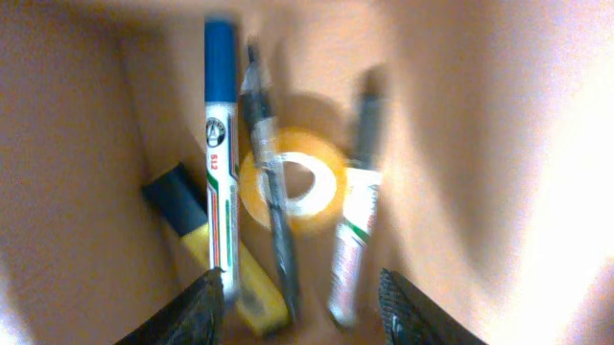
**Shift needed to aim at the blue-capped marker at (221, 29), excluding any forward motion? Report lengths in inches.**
1.5 left / 2.8 up

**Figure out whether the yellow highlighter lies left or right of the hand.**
left

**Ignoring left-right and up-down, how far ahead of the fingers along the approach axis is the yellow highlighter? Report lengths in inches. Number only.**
2.5

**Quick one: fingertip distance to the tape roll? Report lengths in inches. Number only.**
3.0

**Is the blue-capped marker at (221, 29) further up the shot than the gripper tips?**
yes

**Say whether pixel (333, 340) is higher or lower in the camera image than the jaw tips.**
lower

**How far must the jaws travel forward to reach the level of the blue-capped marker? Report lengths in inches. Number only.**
3.4

